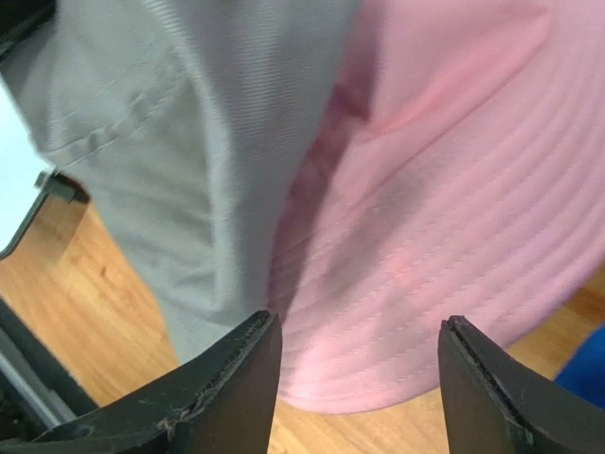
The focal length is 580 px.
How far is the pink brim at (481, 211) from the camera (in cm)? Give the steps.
True span: about 6.8 cm
Endpoints: (417, 155), (574, 292)
Span in pixels = sqrt((574 - 417)^2 + (292 - 155)^2) = 208 px
Depth = focal length * true span / span in pixels = 580 * 6.8 / 208 = 19.0 cm
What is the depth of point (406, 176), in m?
0.187
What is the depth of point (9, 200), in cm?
46.9
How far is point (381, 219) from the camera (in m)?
0.189
